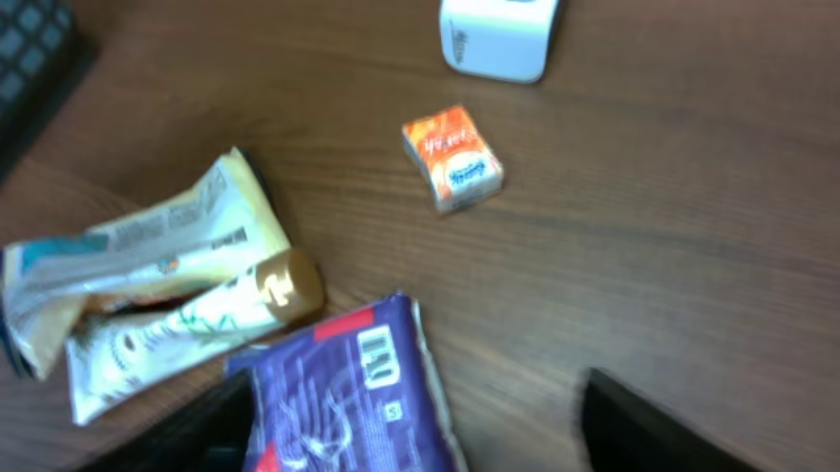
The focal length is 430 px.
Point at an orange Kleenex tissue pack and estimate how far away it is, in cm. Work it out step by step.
Pixel: (448, 148)
Edges: (431, 115), (476, 201)
Apparent size = √((476 − 431)² + (201 − 115)²) = 97 px
True size ≈ 7.7 cm
Distance = focal length × true size / apparent size = 430 × 7.7 / 97 = 34.1 cm
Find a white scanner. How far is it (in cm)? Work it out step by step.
Pixel: (494, 30)
Edges: (441, 41), (549, 41)
Apparent size = 549 − 441 = 108 px
True size ≈ 8.8 cm
Distance = focal length × true size / apparent size = 430 × 8.8 / 108 = 35.0 cm
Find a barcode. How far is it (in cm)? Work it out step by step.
Pixel: (381, 365)
Edges: (372, 328), (384, 386)
Apparent size = √((384 − 372)² + (386 − 328)²) = 59 px
True size ≈ 3.3 cm
Distance = focal length × true size / apparent size = 430 × 3.3 / 59 = 24.1 cm
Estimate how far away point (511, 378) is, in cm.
27.4
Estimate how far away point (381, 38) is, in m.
0.423
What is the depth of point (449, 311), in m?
0.300
